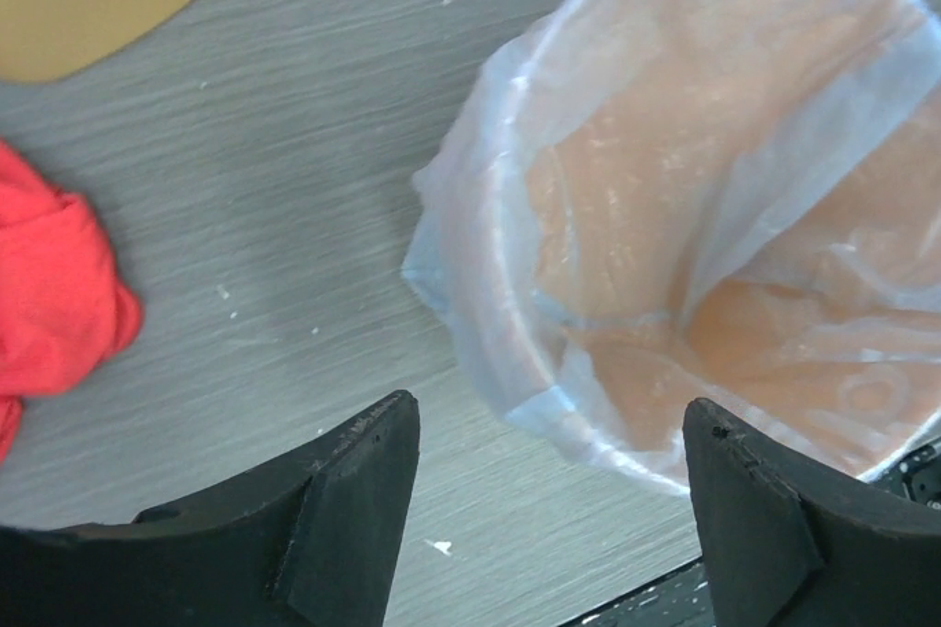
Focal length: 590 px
- the bag at (711, 229) separation from fingertips: 295 mm
